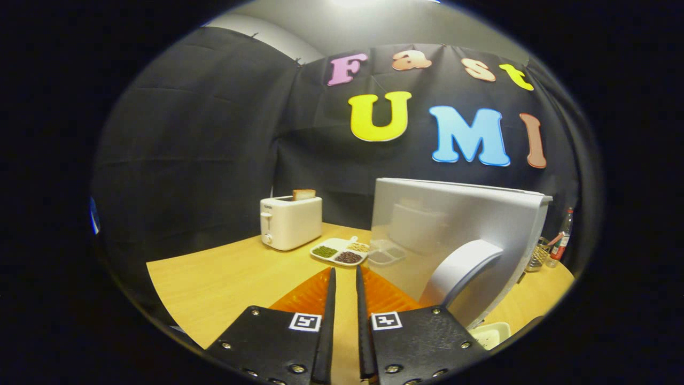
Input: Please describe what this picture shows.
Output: The picture shows a fisheye view of a gripper over a light wooden table with a white toaster, a sectioned plate of food and a silver appliance door with a curved handle, in front of a dark backdrop bearing colourful letters.
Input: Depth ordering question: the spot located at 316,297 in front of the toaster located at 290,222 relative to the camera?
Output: yes
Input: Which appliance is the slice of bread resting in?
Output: The toaster
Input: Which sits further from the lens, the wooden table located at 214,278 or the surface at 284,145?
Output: surface at 284,145
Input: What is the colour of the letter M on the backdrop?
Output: The letter M is blue.
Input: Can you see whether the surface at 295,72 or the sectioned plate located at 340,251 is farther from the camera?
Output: surface at 295,72
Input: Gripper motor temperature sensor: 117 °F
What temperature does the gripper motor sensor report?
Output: 117 °F
